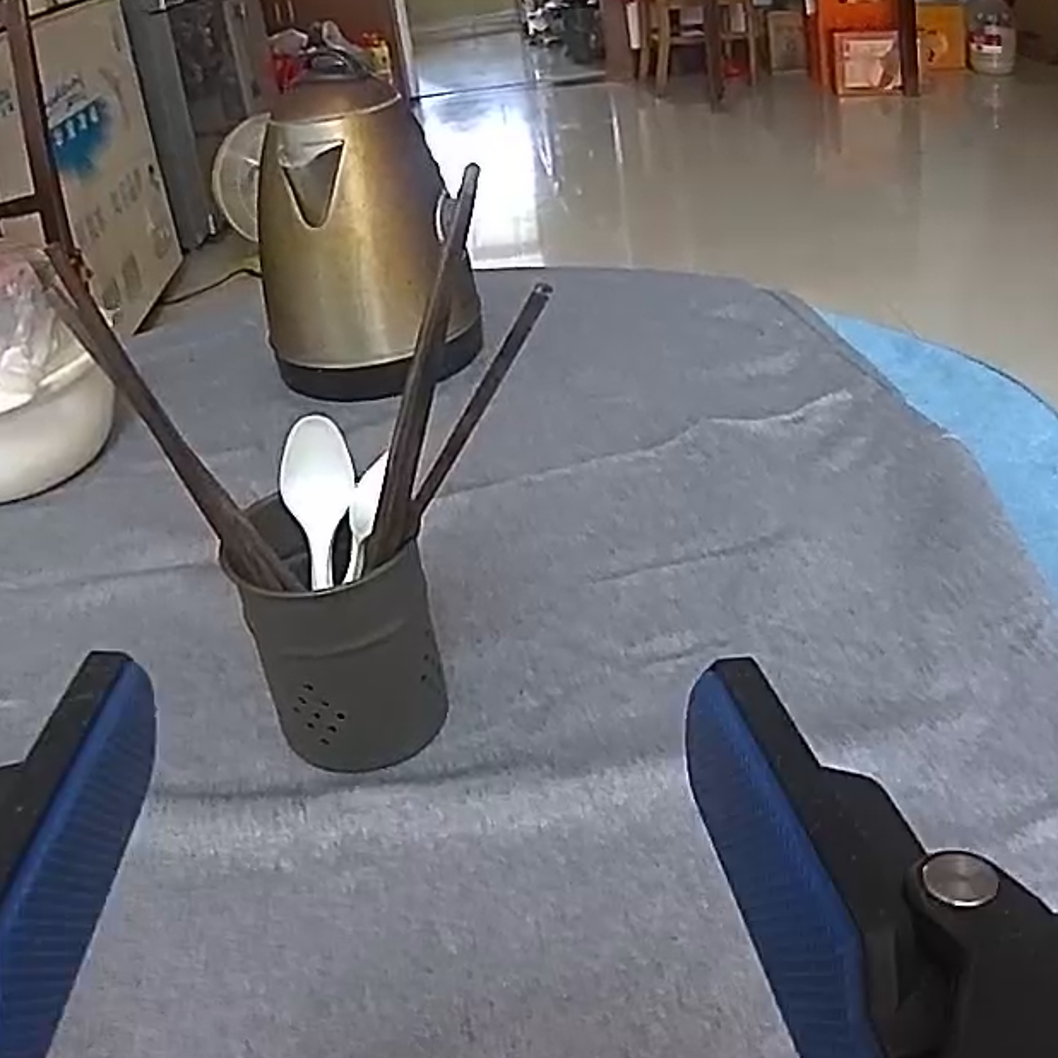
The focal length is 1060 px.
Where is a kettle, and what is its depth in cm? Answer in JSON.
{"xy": [351, 252], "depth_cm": 68.2}
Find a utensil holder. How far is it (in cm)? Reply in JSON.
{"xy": [346, 670], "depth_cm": 39.0}
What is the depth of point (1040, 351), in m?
1.75
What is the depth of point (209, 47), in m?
3.17
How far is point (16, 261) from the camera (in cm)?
64.3
